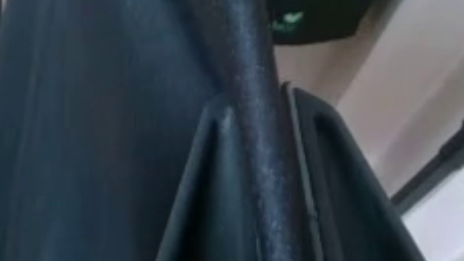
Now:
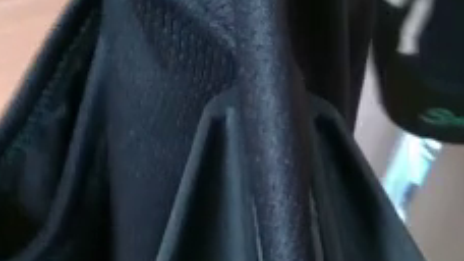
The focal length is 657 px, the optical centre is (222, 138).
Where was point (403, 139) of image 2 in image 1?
hidden
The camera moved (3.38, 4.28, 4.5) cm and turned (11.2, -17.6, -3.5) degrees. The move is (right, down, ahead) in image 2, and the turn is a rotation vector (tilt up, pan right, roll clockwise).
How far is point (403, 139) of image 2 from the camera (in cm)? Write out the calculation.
Same point in image 1: hidden, so can't triangulate
Depth by eye ≈ 99.1 cm
